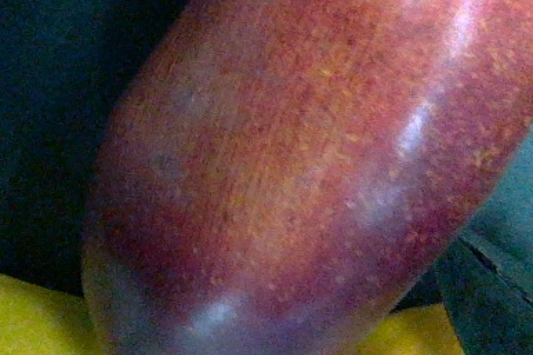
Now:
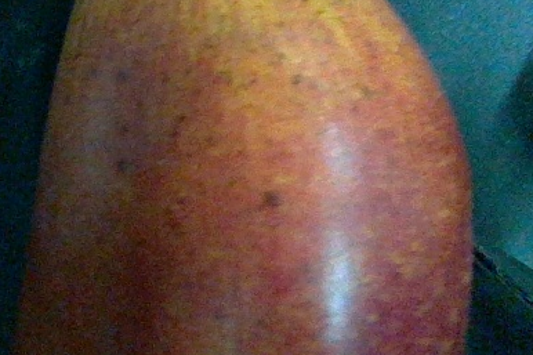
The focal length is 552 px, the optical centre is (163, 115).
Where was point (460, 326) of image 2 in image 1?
on the gripper
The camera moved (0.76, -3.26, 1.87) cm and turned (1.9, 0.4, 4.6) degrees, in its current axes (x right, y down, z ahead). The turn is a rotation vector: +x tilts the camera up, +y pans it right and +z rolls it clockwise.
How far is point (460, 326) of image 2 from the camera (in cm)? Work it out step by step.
In image 1: it moves with the camera, so can't triangulate
Depth by eye ~ 6.8 cm
